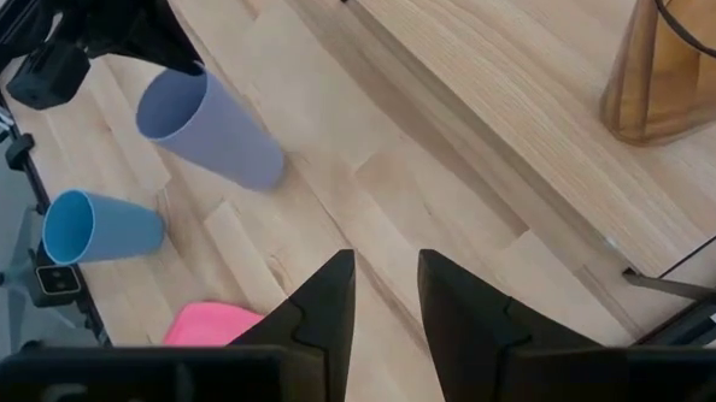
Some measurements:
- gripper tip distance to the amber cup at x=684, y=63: 15 cm
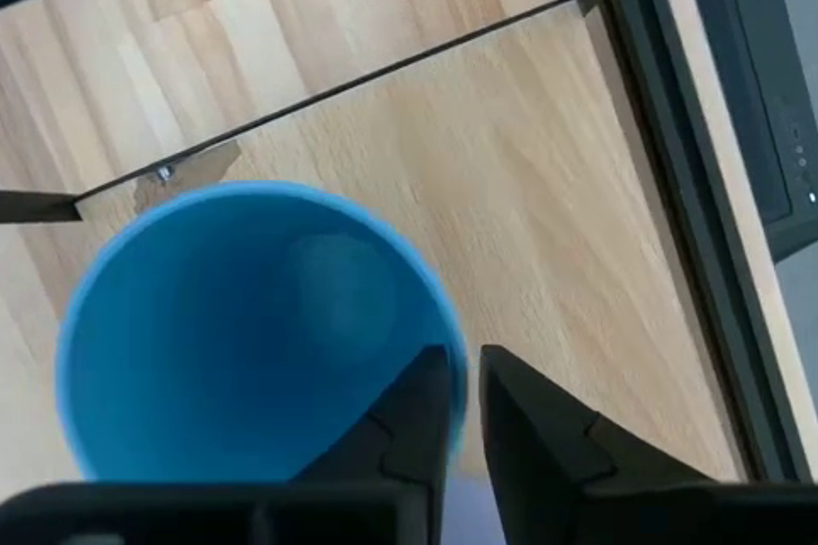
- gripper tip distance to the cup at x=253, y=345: 8 cm
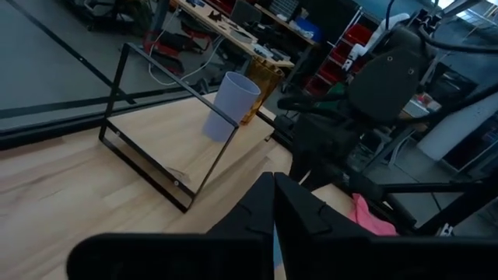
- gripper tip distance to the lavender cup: 38 cm
